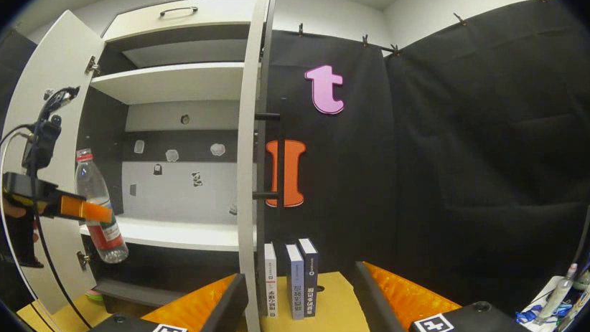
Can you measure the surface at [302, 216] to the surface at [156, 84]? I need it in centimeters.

Approximately 86.2 centimeters.

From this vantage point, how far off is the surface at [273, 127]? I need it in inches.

Approximately 41.0 inches.

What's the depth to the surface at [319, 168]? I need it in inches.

Approximately 42.4 inches.

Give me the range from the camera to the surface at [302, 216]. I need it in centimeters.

Approximately 104.8 centimeters.

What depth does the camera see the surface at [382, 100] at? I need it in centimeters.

Approximately 115.3 centimeters.

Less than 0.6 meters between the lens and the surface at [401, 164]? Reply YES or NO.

NO.

